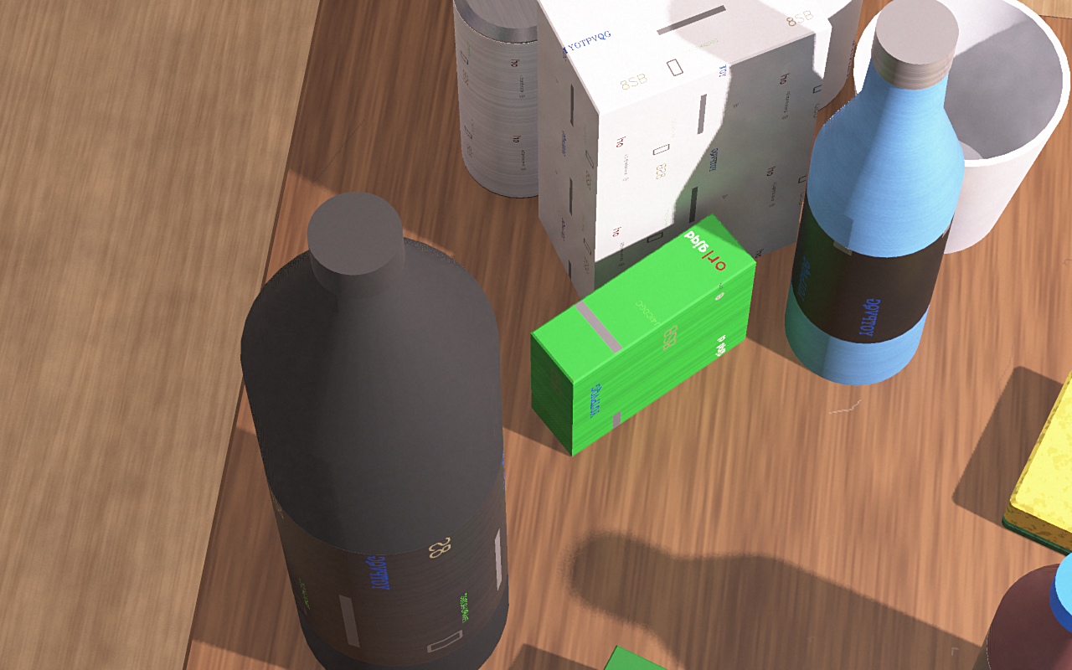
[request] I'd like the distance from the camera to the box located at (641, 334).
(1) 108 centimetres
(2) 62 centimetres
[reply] (1)
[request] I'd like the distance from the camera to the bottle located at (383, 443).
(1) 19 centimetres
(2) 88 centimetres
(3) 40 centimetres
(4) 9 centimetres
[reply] (2)
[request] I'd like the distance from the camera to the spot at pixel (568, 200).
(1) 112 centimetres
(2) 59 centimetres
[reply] (1)
